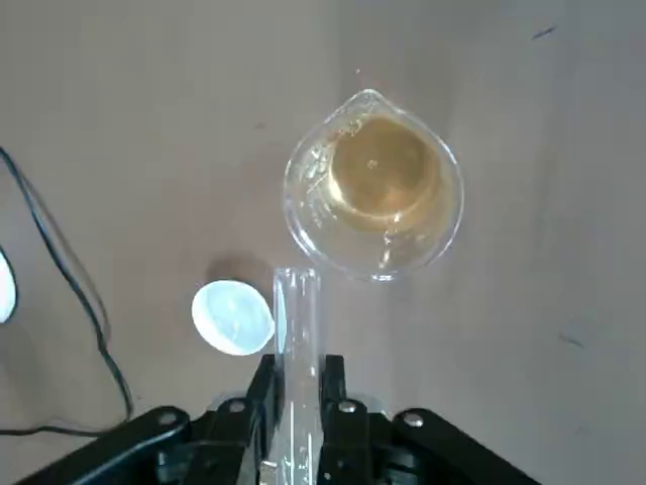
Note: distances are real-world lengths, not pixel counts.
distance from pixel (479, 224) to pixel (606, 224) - 0.08m
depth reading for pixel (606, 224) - 0.25m
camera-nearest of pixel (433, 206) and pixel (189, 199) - pixel (433, 206)
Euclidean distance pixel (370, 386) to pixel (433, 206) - 0.17m
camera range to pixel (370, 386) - 0.33m
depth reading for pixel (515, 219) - 0.25m
